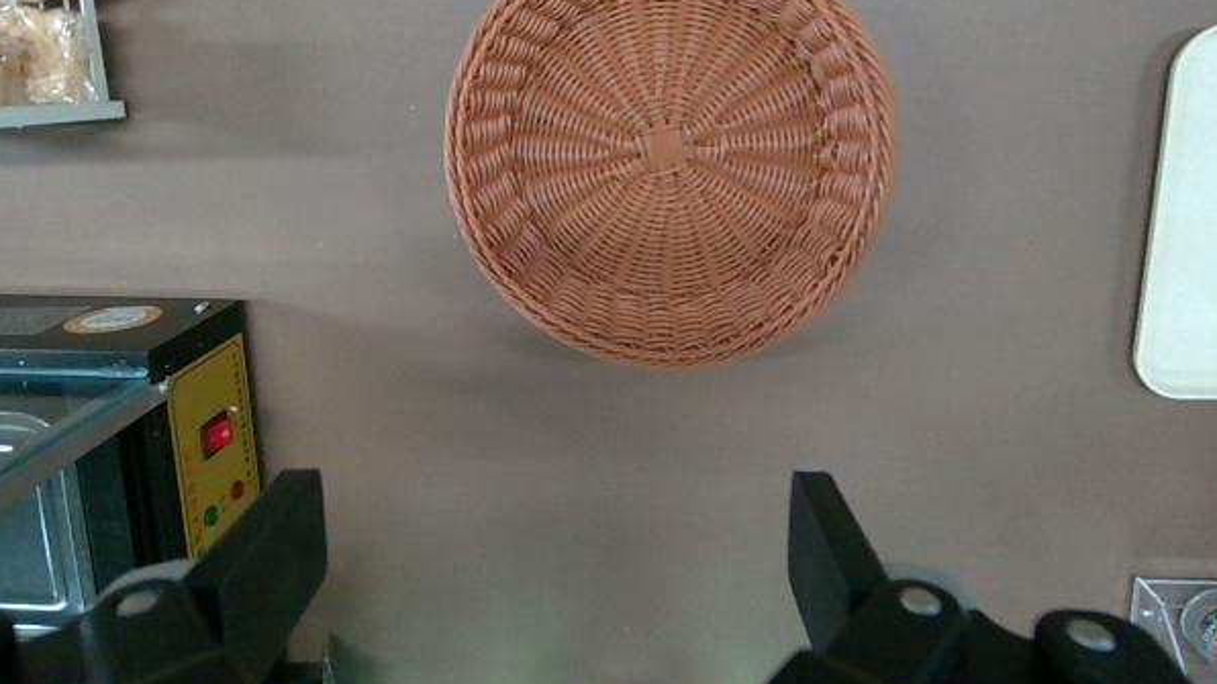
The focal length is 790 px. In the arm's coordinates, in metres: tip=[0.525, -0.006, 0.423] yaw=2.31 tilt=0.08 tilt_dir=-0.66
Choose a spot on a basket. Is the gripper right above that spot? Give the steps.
Basket: pixel (668, 137)
Where the gripper would land: (648, 199)
Error right in the picture ~ 0.015 m
Error up in the picture ~ 0.043 m
Picture right, in the arm's axes = (cos(yaw), sin(yaw)) = (cos(2.31), sin(2.31)) = (-0.674, 0.739)
Picture up, in the arm's axes = (-sin(yaw), cos(yaw)) = (-0.739, -0.674)
Move = error right * picture right + error up * picture up = 0.015 * (-0.674, 0.739) + 0.043 * (-0.739, -0.674) = (-0.042, -0.018) m
Goal = tip + move = (0.525, -0.006) + (-0.042, -0.018) = (0.483, -0.024) m
Length of the move = sqrt((-0.042)**2 + (-0.018)**2) = 0.046 m
Lined up (within 0.02 m)? 0.046 >= 0.02, so no
